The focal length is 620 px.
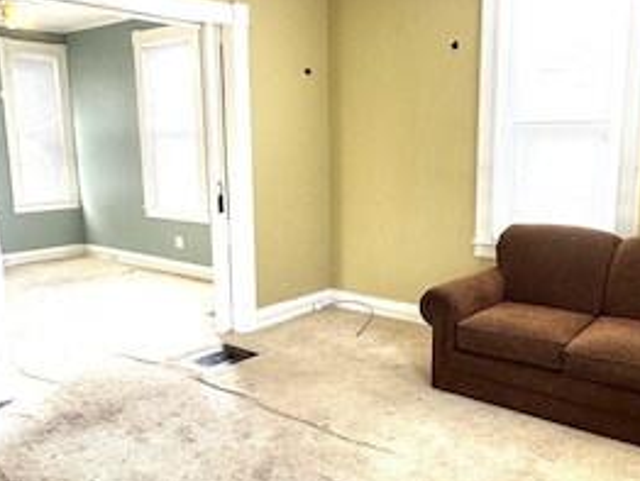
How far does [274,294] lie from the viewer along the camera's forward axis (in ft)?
15.3

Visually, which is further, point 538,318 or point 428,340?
point 428,340

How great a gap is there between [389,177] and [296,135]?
0.75 m

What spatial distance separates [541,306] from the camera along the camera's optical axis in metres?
3.43

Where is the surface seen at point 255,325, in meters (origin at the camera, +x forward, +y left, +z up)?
(4.51, 0.45, -0.63)

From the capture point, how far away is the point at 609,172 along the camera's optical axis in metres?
3.52

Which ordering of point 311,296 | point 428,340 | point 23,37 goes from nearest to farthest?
point 428,340, point 311,296, point 23,37

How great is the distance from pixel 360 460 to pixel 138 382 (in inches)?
61.5

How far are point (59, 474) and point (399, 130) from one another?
3.07m

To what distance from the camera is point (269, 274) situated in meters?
4.58

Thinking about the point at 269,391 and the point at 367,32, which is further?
the point at 367,32

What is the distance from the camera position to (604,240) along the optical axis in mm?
3338

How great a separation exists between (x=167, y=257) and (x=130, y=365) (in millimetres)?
2791

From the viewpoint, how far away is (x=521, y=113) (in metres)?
3.88

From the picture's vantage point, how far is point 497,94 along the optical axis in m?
3.93

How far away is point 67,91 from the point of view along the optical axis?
23.6 feet

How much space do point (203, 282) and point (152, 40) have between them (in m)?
2.40

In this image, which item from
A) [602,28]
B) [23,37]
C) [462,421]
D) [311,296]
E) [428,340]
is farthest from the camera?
[23,37]

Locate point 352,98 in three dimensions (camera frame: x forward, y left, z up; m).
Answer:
(4.73, -0.27, 1.06)

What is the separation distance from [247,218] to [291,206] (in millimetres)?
441

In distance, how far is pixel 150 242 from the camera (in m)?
6.76

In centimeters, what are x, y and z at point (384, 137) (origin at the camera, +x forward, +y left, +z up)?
(459, -49, 74)

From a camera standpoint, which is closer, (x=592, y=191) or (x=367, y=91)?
(x=592, y=191)
